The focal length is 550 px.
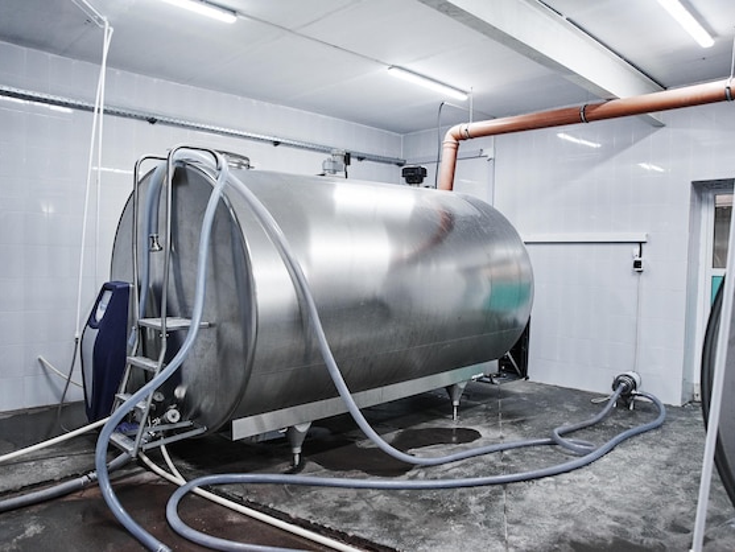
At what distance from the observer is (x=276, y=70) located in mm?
4356

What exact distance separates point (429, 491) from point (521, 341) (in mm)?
2788

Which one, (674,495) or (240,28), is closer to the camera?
(674,495)

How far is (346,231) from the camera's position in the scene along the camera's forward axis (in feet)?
9.66

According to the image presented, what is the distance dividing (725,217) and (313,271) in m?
3.84

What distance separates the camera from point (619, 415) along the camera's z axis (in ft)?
13.6

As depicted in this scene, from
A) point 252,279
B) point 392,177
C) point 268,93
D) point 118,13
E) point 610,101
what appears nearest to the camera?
point 252,279

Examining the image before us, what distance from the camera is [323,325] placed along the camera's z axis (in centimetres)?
275

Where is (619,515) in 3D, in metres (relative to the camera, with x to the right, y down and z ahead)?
(1.16, 1.11, 2.55)

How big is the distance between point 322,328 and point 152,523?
1130 mm

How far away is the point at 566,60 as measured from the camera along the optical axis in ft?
11.2

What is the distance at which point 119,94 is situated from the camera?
435cm

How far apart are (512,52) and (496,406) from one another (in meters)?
2.65

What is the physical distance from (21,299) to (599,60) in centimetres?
437

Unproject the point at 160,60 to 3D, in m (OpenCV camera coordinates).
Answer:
(-1.55, -1.61, 4.12)

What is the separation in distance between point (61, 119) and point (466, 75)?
3083 millimetres

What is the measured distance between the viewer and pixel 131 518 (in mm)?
2318

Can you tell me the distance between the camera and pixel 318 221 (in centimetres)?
285

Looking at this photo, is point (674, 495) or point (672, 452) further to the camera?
point (672, 452)

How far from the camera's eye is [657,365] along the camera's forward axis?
14.9 ft

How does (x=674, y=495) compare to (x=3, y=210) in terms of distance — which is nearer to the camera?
(x=674, y=495)

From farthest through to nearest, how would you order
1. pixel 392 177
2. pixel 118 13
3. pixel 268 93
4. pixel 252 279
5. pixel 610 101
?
pixel 392 177
pixel 268 93
pixel 610 101
pixel 118 13
pixel 252 279

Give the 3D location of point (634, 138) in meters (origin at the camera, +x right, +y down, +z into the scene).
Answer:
(2.27, -1.18, 4.70)
